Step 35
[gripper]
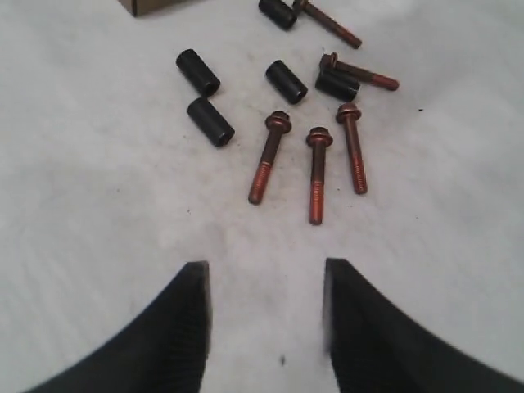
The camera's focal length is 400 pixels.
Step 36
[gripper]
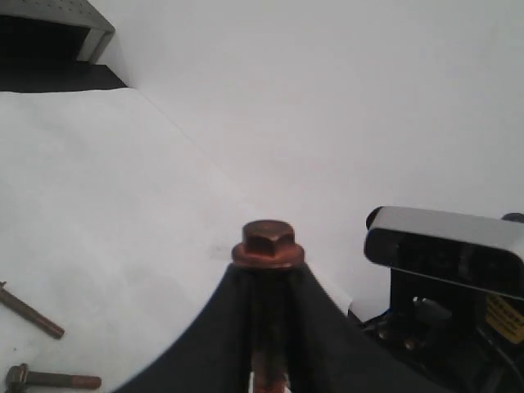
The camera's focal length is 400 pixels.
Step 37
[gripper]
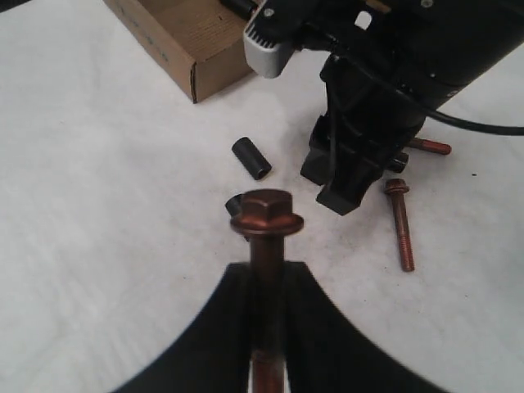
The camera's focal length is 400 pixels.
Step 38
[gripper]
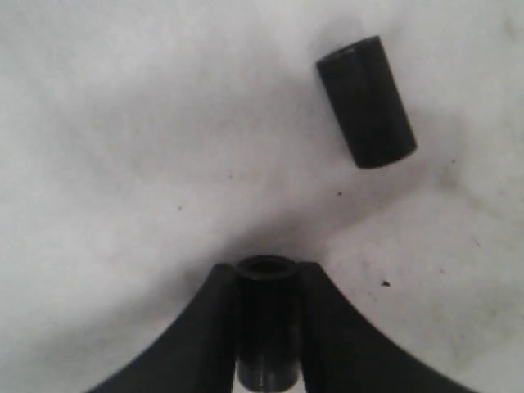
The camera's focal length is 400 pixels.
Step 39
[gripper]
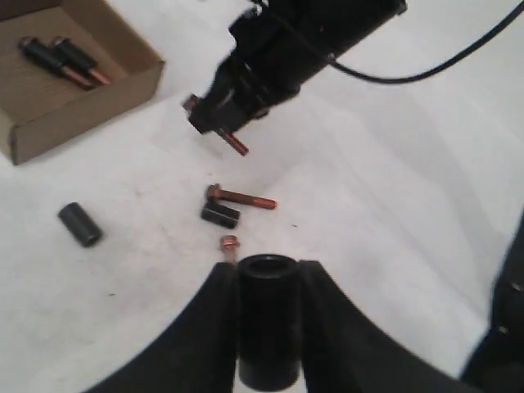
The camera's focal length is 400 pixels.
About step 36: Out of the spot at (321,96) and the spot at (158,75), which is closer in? the spot at (321,96)
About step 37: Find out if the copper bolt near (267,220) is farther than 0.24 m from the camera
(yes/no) no
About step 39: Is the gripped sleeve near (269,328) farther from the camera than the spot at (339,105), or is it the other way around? the spot at (339,105)
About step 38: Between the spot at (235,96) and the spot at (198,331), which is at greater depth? the spot at (235,96)
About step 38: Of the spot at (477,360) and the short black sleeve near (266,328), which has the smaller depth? the short black sleeve near (266,328)
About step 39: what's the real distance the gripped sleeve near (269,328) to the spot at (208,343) about 0.031 m
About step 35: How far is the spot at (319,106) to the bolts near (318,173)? about 0.077 m
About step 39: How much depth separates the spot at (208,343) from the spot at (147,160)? about 0.310 m
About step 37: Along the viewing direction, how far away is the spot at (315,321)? about 0.083 m
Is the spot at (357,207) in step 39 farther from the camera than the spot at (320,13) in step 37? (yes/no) yes
